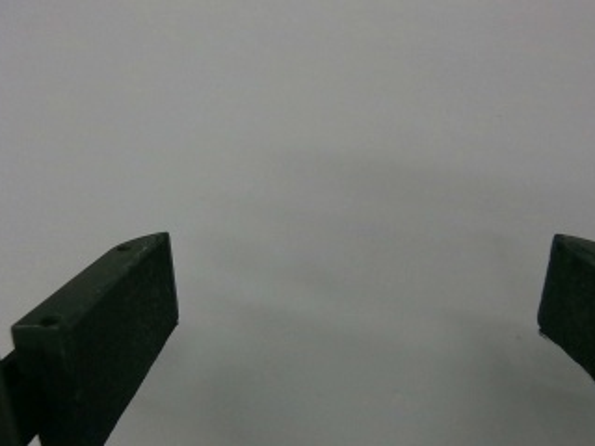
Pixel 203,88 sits 18.8 cm from the camera.
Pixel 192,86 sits 18.9 cm from the camera.
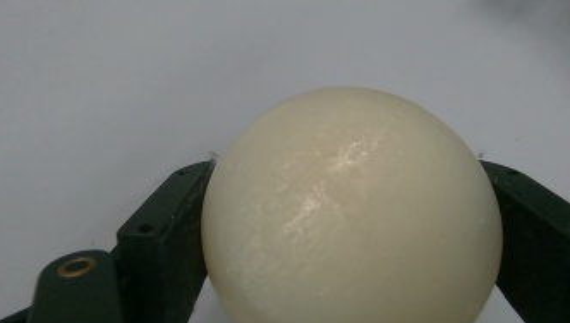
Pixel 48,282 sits 6.3 cm from the camera.
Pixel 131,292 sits 7.0 cm from the camera.
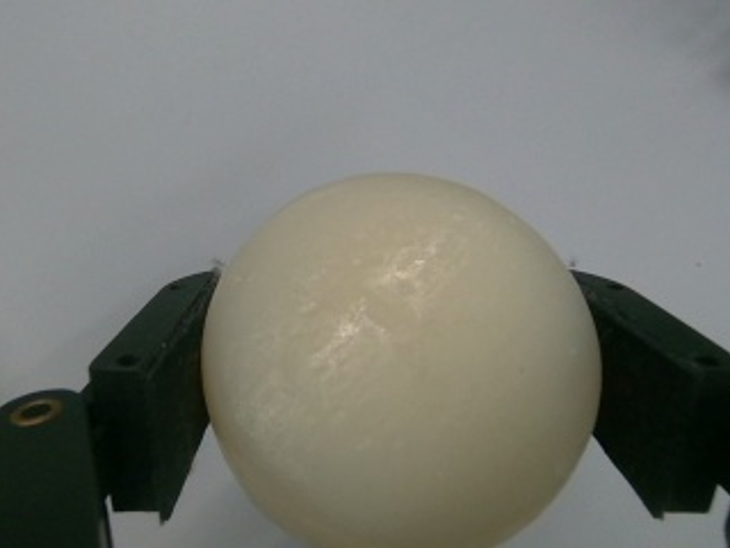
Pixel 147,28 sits 25.1 cm from the camera.
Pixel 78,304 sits 17.8 cm from the camera.
